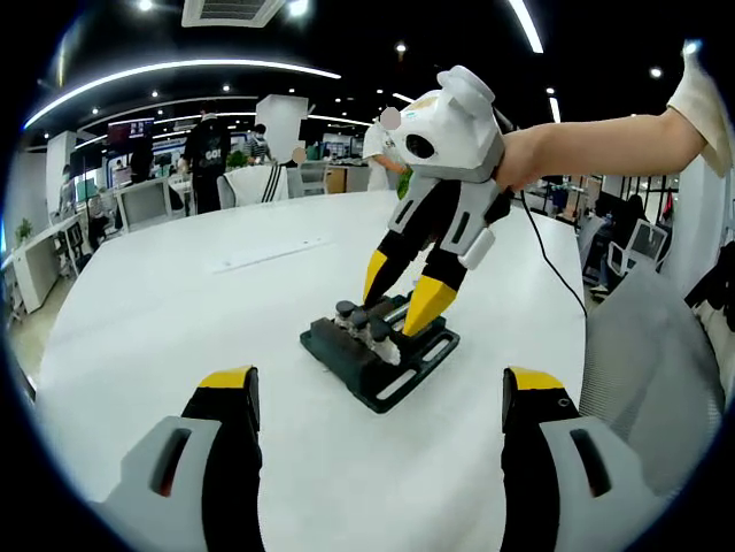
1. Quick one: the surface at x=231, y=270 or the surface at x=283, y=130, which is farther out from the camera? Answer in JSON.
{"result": "surface at x=283, y=130"}
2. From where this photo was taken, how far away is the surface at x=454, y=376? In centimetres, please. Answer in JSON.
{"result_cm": 23.6}
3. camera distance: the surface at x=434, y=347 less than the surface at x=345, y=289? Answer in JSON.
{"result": true}
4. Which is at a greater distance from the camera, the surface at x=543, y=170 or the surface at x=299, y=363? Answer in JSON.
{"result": "surface at x=299, y=363"}
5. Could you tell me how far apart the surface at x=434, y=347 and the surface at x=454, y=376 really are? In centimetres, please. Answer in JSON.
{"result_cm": 4.9}
